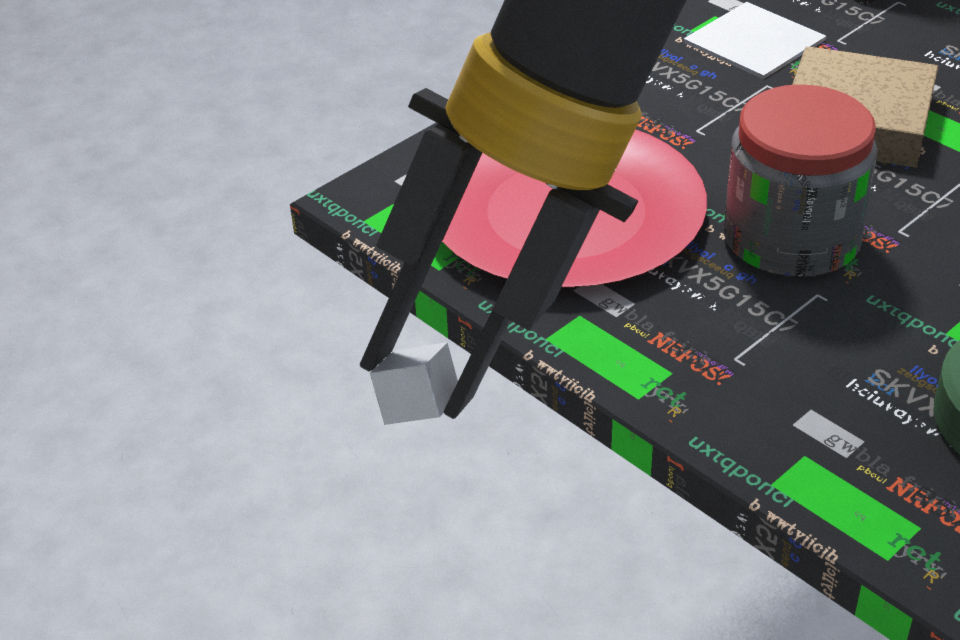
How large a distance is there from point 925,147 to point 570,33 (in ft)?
2.076

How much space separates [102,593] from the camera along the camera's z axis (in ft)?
5.751

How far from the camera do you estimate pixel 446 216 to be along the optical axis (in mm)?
543

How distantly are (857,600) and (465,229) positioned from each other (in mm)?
357

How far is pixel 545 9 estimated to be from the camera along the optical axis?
1.578ft

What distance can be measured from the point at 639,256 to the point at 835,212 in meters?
0.126

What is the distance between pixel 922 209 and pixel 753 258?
139mm

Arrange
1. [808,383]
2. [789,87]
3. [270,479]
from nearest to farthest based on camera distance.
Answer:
[808,383] → [789,87] → [270,479]

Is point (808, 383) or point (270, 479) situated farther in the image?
point (270, 479)

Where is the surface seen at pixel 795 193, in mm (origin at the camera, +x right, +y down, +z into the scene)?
(192, -77, 890)

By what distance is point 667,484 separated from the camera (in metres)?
0.844

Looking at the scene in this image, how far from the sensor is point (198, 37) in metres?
2.725

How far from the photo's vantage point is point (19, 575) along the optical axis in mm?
1778

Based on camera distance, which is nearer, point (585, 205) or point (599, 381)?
point (585, 205)

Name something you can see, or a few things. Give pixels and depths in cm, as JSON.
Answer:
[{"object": "jar", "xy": [800, 180], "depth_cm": 88.6}]

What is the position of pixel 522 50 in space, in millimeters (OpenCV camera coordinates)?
(14, -90, 488)

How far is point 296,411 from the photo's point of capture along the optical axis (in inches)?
77.73

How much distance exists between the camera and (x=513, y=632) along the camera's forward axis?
1.691m
